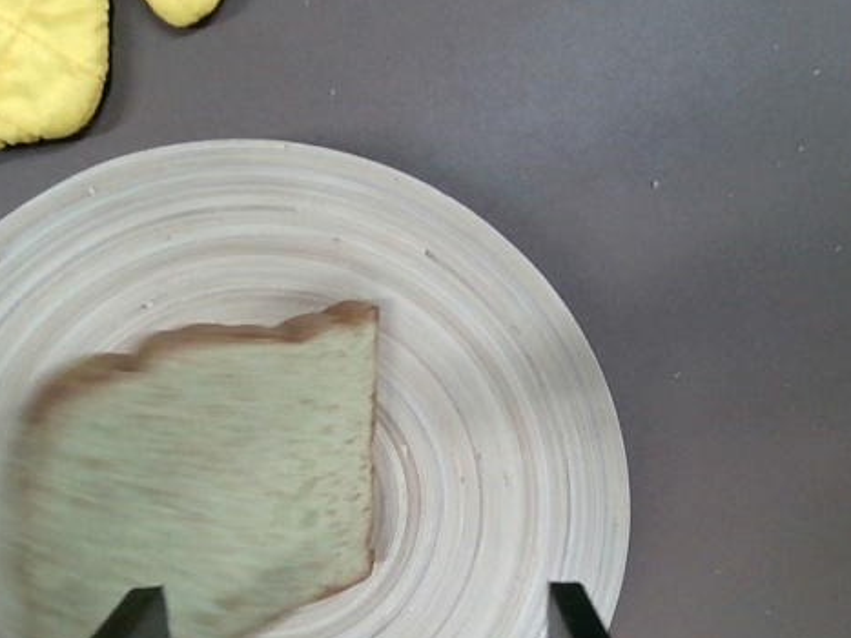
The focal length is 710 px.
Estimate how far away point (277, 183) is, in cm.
26.6
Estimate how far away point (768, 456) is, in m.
0.339
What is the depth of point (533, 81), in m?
0.304
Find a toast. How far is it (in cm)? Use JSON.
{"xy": [212, 480], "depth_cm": 26.9}
